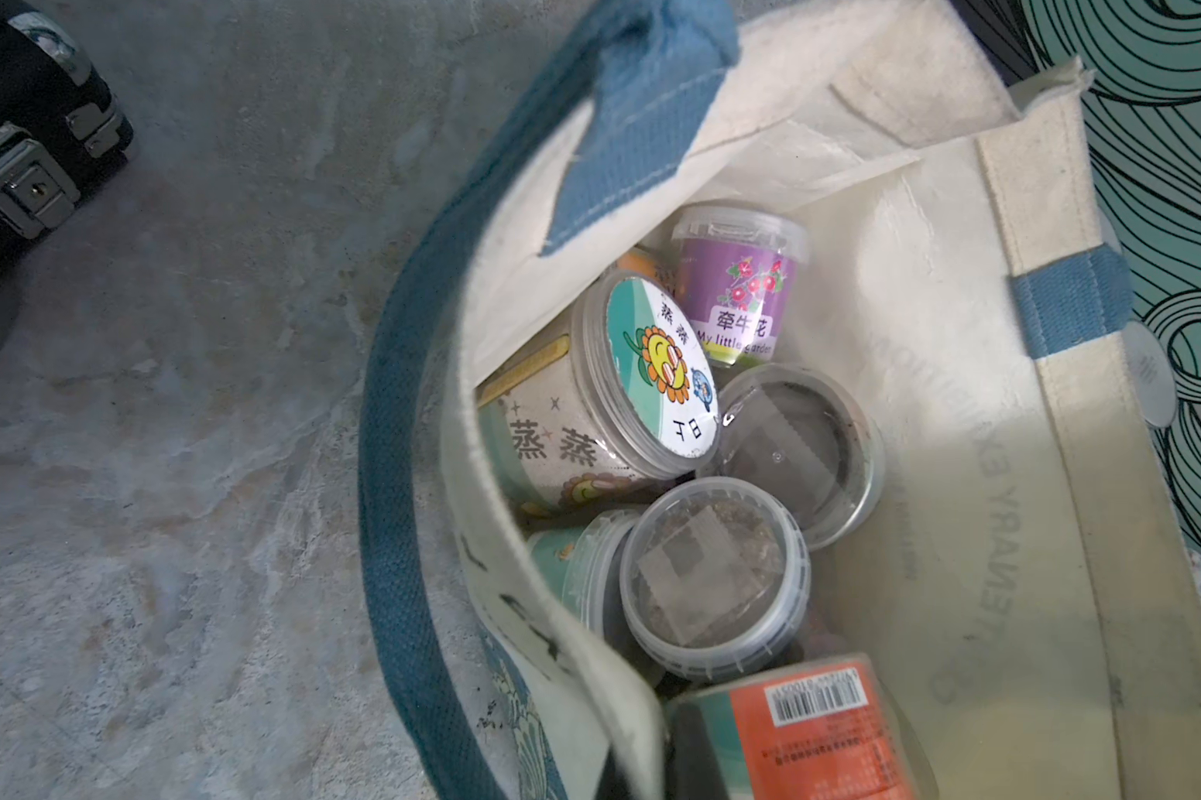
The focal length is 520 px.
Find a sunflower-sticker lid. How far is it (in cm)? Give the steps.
Position in the image: (660, 362)
Endpoints: (628, 279), (697, 456)
Size in the image = sqrt((697 - 628)^2 + (456 - 279)^2) = 190 px
Physical size ≈ 7.5 cm
Distance from the camera = focal length * physical size / size in the image = 520 * 7.5 / 190 = 20.5 cm
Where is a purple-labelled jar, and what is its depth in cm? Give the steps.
Position in the image: (743, 252)
Endpoints: (677, 278), (787, 295)
Size in the image = sqrt((787 - 677)^2 + (295 - 278)^2) = 111 px
Physical size ≈ 5.5 cm
Distance from the camera = focal length * physical size / size in the image = 520 * 5.5 / 111 = 25.8 cm
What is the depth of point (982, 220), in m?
0.22
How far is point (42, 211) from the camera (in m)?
0.20
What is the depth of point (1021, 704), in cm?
22.0
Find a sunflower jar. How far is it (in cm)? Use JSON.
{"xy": [598, 416], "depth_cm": 20.8}
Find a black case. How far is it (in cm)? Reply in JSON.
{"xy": [36, 142], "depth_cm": 19.2}
